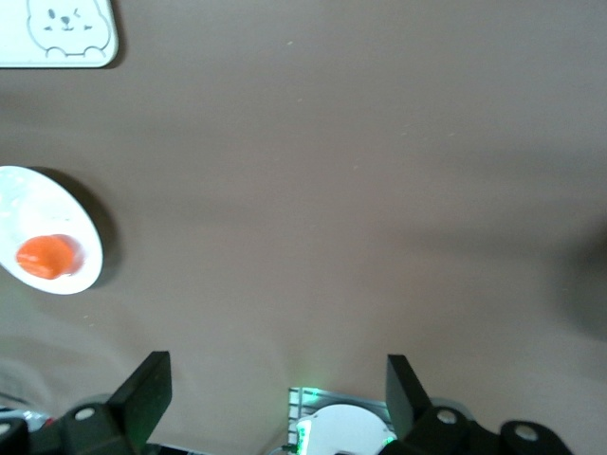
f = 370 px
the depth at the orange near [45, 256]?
Close to 56.3cm.
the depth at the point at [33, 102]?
Close to 51.9cm.
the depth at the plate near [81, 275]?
Close to 60.7cm.
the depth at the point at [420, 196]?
Close to 46.7cm.
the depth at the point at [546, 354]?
Close to 52.8cm.
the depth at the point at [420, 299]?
Close to 53.0cm.
